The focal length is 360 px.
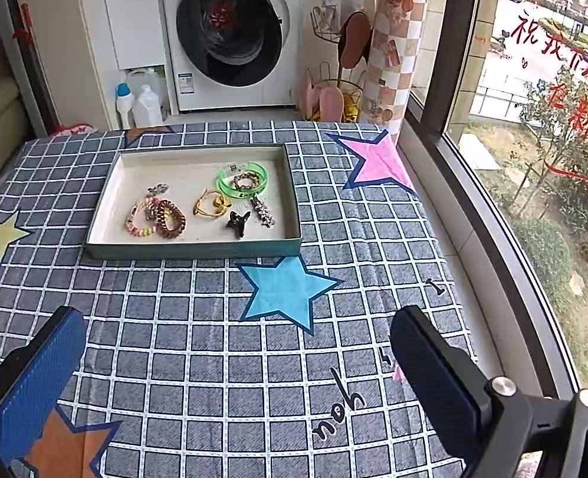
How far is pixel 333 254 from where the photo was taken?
1.624 ft

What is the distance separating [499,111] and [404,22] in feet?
1.449

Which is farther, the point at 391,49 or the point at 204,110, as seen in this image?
the point at 204,110

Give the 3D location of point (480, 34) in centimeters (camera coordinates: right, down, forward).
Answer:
(68.7, -67.9, 100.3)

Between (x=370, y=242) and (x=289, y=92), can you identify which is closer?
(x=370, y=242)

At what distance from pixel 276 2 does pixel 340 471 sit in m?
1.565

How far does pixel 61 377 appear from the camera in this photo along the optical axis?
0.086m

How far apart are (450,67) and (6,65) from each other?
5.968 ft

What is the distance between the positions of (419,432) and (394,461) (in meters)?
0.042

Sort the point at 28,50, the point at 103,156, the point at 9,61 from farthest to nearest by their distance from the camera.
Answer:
1. the point at 9,61
2. the point at 28,50
3. the point at 103,156

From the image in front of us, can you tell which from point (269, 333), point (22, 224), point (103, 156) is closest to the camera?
point (269, 333)

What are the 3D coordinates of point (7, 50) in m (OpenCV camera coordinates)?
(-1.106, -0.734, 0.947)

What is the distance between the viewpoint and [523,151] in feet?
3.253

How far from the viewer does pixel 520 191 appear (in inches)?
40.61

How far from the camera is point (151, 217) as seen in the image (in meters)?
0.502

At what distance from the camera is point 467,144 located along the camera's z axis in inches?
50.21

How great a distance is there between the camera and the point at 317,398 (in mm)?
367

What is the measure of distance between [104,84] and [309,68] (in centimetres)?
93.4

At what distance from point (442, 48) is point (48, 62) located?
1491 millimetres

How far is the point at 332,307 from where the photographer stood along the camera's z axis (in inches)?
17.41

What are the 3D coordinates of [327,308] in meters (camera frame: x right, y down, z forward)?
(0.042, 0.086, 0.440)

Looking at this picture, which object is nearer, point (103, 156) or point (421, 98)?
point (103, 156)

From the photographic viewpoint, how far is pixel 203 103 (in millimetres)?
1632
